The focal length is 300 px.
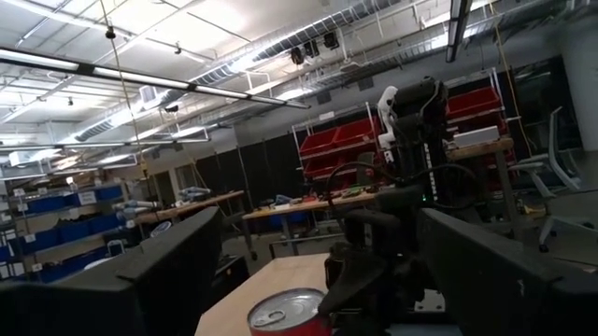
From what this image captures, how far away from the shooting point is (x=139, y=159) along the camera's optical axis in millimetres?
4918

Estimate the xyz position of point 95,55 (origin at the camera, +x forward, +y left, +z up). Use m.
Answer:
(3.543, 2.432, 1.366)

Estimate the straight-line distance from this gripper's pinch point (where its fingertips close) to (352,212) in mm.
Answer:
236

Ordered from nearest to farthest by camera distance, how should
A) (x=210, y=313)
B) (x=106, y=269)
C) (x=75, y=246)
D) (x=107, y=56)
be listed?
(x=106, y=269) → (x=210, y=313) → (x=107, y=56) → (x=75, y=246)

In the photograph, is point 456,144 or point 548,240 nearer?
point 456,144

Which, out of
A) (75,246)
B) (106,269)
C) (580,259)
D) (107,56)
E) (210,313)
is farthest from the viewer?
(75,246)

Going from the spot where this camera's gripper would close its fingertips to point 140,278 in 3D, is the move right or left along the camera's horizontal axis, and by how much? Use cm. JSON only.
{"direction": "left", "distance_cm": 4.2}

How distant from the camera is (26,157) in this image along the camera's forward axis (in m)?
4.484

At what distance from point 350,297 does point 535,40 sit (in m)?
5.060

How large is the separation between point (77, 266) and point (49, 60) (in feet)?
10.590

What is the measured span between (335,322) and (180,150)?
519.7cm

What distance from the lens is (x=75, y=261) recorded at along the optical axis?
13.644 feet

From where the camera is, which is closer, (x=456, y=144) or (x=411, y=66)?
(x=456, y=144)

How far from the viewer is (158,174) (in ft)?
16.135

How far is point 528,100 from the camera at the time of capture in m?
3.876

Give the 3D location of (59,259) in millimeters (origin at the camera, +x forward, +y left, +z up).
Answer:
(4074, 3295, -1219)

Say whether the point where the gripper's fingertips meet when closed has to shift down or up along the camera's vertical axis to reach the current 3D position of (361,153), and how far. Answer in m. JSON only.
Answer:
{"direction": "up", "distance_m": 0.219}

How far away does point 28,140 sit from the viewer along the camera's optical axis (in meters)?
4.504

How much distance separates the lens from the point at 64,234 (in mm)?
4170

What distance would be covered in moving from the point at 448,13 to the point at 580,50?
5.775ft

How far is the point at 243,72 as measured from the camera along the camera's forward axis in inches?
176.96

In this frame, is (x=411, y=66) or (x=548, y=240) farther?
(x=411, y=66)

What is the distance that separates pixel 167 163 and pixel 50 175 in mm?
1697

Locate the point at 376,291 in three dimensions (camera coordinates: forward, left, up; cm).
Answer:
(30.6, -7.6, -12.3)

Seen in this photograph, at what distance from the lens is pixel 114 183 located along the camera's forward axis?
490.6cm

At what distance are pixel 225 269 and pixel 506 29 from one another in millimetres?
4576

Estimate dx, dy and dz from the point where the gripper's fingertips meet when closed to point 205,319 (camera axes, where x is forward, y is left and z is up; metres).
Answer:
(0.306, 0.143, -0.187)
